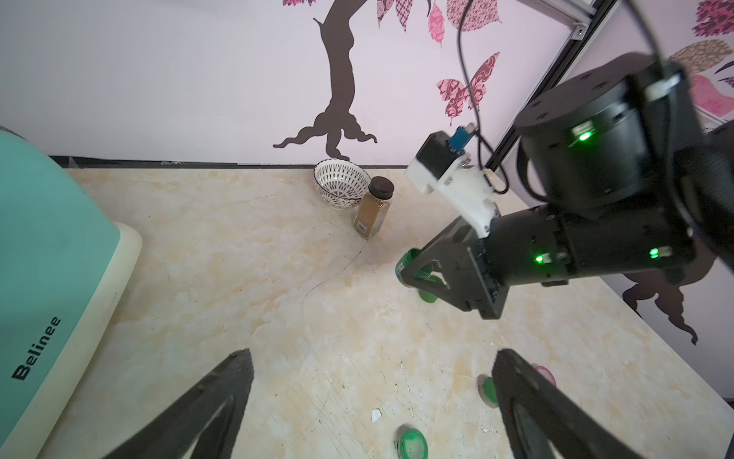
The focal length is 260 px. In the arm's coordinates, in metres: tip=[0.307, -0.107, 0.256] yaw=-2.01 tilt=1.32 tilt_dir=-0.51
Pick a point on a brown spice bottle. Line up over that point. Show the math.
Brown spice bottle: pixel (373, 209)
Spot straight below the gripper: below the picture
Offset right in the picture ~ 0.056 m
Offset up in the picture ~ 0.296 m
Picture right, in the arm's axes = (cos(yaw), sin(yaw)) = (cos(-2.01), sin(-2.01)) = (-0.425, -0.905)
Picture up, in the arm's axes = (-sin(yaw), cos(yaw)) = (0.905, -0.425)
Move = offset right * picture right + offset up * picture up = 0.056 * (-0.425, -0.905) + 0.296 * (0.905, -0.425) = (0.244, -0.176) m
Goal = tip + move = (0.307, -0.107) + (0.244, -0.176) = (0.551, -0.283) m
Length of the move = sqrt(0.244**2 + (-0.176)**2) = 0.301 m
Lined up before moving (within 0.02 m)? 0.301 >= 0.02, so no
